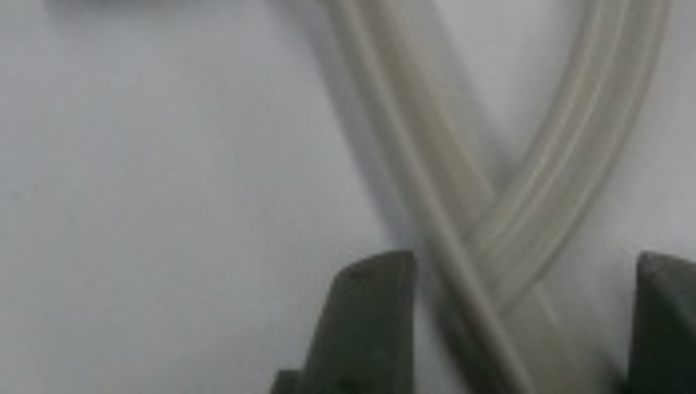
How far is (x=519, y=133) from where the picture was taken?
95mm

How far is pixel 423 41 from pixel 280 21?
0.02 metres

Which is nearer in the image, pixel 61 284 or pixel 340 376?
pixel 340 376

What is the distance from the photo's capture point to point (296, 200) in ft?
0.32

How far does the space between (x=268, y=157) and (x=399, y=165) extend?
15mm

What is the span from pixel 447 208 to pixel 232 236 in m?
0.02

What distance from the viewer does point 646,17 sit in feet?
0.30

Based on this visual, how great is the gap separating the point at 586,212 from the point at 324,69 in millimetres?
33

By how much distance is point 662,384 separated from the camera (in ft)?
0.26

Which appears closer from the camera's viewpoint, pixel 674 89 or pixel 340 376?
pixel 340 376

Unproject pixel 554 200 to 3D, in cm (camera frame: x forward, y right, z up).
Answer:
(9.0, 2.2, 0.0)

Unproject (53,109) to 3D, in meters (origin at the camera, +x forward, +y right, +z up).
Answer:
(0.102, -0.033, 0.010)

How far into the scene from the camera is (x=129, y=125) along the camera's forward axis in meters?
0.10

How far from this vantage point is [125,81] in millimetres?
101

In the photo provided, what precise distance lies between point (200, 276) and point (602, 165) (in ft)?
0.15

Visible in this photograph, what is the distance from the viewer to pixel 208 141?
0.10m

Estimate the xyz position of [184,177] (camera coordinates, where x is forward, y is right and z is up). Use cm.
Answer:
(9.9, -1.8, 0.2)

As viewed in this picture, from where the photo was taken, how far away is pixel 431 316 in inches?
3.66

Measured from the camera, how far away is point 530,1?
0.10 meters

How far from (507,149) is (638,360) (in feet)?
0.09
